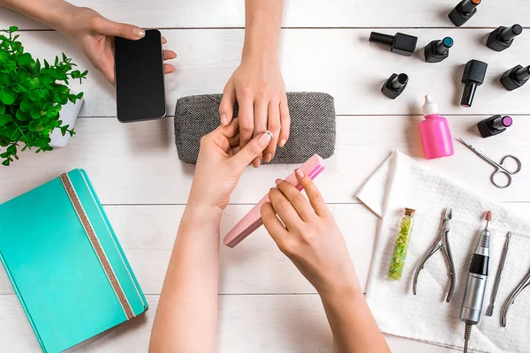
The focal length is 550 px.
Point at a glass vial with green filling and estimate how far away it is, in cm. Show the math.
Position in the image: (401, 245)
Opposite edges: (393, 280), (411, 208)
Size in the image = sqrt((411 - 393)**2 + (280 - 208)**2) = 74 px
Real size ~ 10.7 cm
Distance = focal length * real size / size in the image = 550 * 10.7 / 74 = 79.5 cm
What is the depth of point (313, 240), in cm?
68.3
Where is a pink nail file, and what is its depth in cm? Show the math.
Position in the image: (255, 211)
Opposite edges: (224, 244), (321, 158)
Size in the image = sqrt((321 - 224)**2 + (244 - 158)**2) = 130 px
Real size ~ 17.6 cm
Distance = focal length * real size / size in the image = 550 * 17.6 / 130 = 74.5 cm
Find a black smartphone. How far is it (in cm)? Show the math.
Position in the image: (140, 78)
Opposite edges: (140, 120), (147, 30)
Size in the image = sqrt((147 - 140)**2 + (120 - 30)**2) = 90 px
Real size ~ 13.1 cm
Distance = focal length * real size / size in the image = 550 * 13.1 / 90 = 80.1 cm
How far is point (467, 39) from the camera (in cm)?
84.1
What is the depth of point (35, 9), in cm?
81.0
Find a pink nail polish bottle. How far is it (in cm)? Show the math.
Position in the image: (435, 132)
Opposite edges: (427, 94), (439, 157)
Size in the image = sqrt((439 - 427)**2 + (157 - 94)**2) = 64 px
Real size ~ 9.3 cm
Distance = focal length * real size / size in the image = 550 * 9.3 / 64 = 79.9 cm
